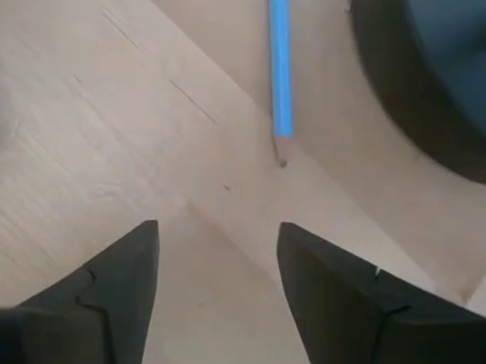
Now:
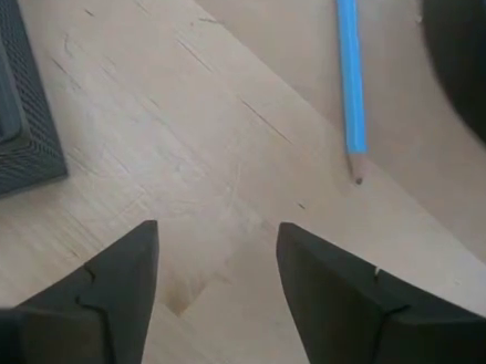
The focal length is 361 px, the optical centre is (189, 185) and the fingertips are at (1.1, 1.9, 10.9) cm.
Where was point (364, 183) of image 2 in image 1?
[289, 166]
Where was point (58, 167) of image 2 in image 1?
out of view
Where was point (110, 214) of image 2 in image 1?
[26, 195]
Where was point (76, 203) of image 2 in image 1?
out of view
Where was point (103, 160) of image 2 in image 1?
[19, 138]
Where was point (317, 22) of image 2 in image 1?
[249, 4]
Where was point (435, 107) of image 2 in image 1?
[359, 95]
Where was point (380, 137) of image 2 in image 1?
[306, 122]
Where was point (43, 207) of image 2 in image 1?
out of view
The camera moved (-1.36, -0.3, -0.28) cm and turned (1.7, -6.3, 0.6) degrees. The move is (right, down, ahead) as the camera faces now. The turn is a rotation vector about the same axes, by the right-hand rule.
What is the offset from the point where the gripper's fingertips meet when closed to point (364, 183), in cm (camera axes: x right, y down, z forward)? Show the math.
Same point in image 1: (289, 166)
Lens distortion: small
Corrected for the turn = (289, 166) rotated by (-1.7, 6.3, -0.6) degrees = (333, 175)
Parallax in x = 333 - 364 = -31 px
Pixels from centre = 333 - 189 = 144 px
Depth = (focal length · move right - pixels from centre · move ahead) / parallax = (361 · (-1.36) - 144 · (-0.28)) / (-31) = (-490.96 - (-40.32)) / (-31) = -450.64 / (-31) = 14.5 cm
Right of the camera = (x - centre x) · depth / focal length = (364 - 189) · 14.5 / 361 = 7.0 cm
Down from the camera = (y - centre y) · depth / focal length = (183 - 185) · 14.5 / 361 = -0.1 cm
From the fingertips = (right, down, depth) - fingertips = (7.0, -0.1, 14.5) - (1.1, 1.9, 10.9) = (5.9, -2.0, 3.6) cm
Would closing now pinch that exact spot? no
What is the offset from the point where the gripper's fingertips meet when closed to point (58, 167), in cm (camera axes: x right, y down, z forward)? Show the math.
Same point in image 1: out of view, so can't triangulate
Estimated depth ≈ 12.4 cm
Right of the camera = (x - centre x) · depth / focal length = (58 - 189) · 12.4 / 361 = -4.5 cm
Down from the camera = (y - centre y) · depth / focal length = (167 - 185) · 12.4 / 361 = -0.6 cm
From the fingertips = (right, down, depth) - fingertips = (-4.5, -0.6, 12.4) - (1.1, 1.9, 10.9) = (-5.6, -2.5, 1.5) cm
Would closing now pinch that exact spot? no
